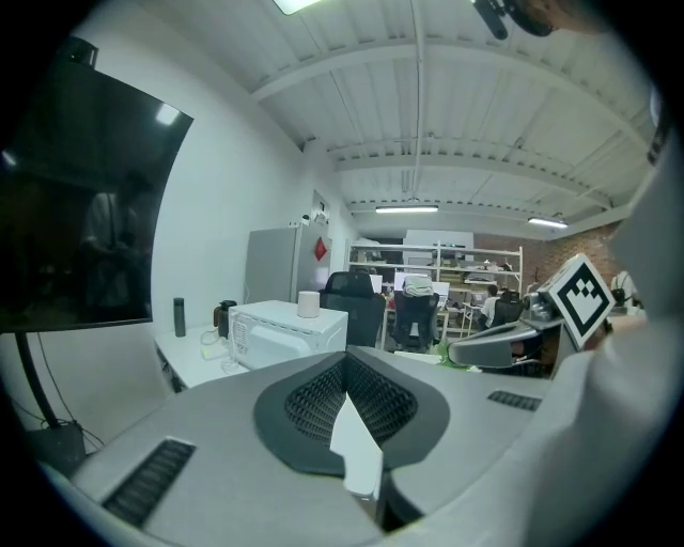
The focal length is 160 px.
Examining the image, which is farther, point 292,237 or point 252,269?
point 252,269

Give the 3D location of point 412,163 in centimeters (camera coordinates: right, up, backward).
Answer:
(92.2, 143.1, -185.8)

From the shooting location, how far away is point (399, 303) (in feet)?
5.993

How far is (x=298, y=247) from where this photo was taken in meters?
1.038

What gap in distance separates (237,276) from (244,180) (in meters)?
0.791

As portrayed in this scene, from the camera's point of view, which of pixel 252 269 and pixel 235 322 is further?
pixel 252 269

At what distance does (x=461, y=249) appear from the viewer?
2923mm

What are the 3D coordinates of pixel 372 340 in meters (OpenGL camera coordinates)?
(0.194, -0.475, -1.025)

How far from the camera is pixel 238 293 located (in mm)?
1168

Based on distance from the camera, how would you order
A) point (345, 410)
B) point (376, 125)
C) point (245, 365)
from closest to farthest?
point (345, 410) → point (245, 365) → point (376, 125)

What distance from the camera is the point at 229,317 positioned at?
0.574m

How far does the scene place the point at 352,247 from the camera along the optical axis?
149.94 inches

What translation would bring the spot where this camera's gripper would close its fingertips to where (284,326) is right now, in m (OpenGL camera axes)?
(-0.202, -0.135, -0.391)

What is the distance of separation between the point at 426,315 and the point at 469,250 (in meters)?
2.234

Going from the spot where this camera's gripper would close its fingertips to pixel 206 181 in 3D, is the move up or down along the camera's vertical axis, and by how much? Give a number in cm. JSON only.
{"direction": "up", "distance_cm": 65.6}

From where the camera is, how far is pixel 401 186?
273.9 centimetres

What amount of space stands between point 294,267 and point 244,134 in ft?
4.056

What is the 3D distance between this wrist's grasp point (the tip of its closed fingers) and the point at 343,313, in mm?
617

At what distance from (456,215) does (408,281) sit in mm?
2971

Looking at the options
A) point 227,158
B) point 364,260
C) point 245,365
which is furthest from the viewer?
point 364,260

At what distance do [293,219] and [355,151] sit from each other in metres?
1.327

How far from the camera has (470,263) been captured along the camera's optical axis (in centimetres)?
299.1

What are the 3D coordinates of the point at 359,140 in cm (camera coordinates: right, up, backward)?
(20.3, 164.8, -172.7)

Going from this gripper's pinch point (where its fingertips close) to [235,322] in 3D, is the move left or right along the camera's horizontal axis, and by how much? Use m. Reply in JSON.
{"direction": "left", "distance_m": 0.446}

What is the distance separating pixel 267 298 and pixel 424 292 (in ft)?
4.621

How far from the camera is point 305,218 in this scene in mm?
1253

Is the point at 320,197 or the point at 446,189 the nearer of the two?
the point at 320,197
